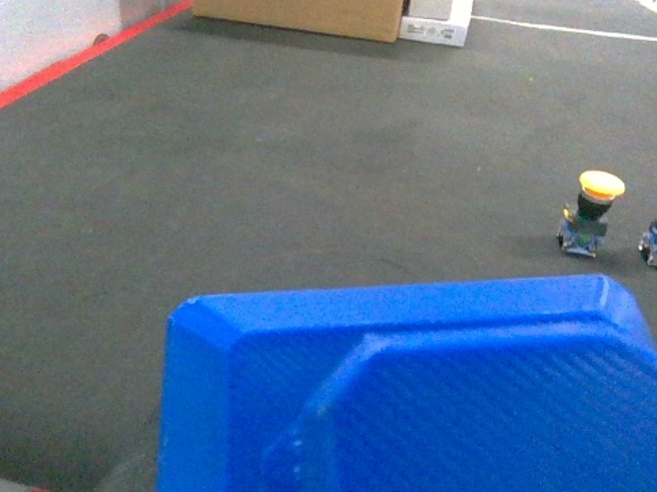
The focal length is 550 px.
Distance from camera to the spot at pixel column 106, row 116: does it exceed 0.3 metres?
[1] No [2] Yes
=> [2]
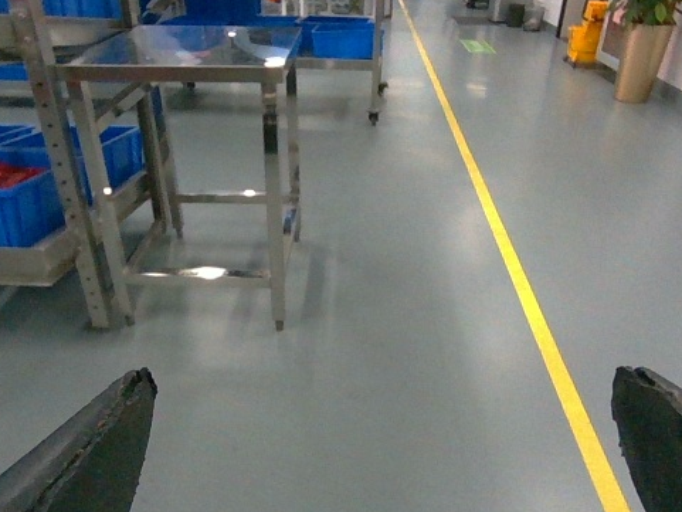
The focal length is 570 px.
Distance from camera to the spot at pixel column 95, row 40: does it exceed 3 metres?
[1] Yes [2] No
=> [2]
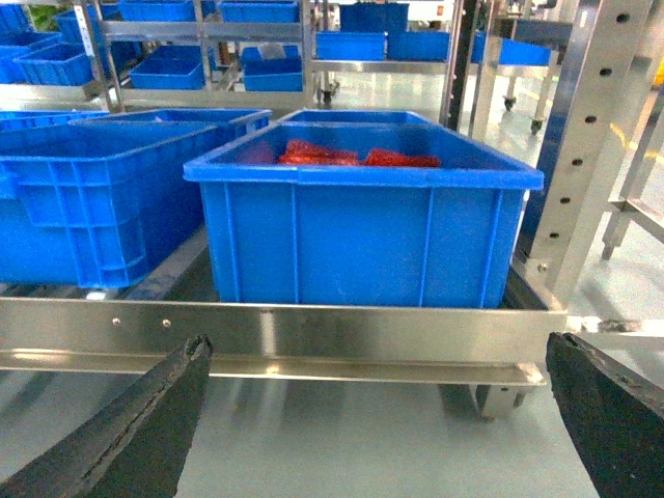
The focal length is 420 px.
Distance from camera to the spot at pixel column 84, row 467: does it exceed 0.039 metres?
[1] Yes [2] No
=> [1]
